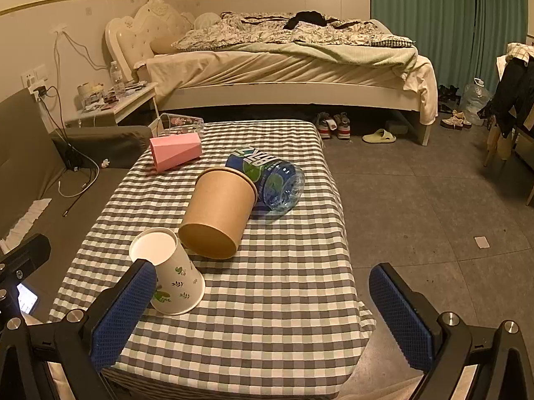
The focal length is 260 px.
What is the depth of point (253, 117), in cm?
166.0
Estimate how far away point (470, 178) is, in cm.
122.0
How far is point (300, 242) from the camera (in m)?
0.325
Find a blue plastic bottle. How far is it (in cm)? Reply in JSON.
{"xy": [276, 178], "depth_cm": 34.5}
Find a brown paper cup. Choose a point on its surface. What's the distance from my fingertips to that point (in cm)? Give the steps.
Where the fingertips would meet: pixel (266, 259), depth: about 12.9 cm
Brown paper cup: pixel (223, 199), depth: about 29.2 cm
Ahead = object depth - fingertip depth = 29.2 - 12.9 = 16.3 cm
Right of the fingertips: about -4.8 cm
Down from the fingertips: about -2.4 cm
Total distance = sqrt(ahead^2 + right^2 + down^2) = sqrt(16.3^2 + (-4.8)^2 + (-2.4)^2) = 17.2 cm
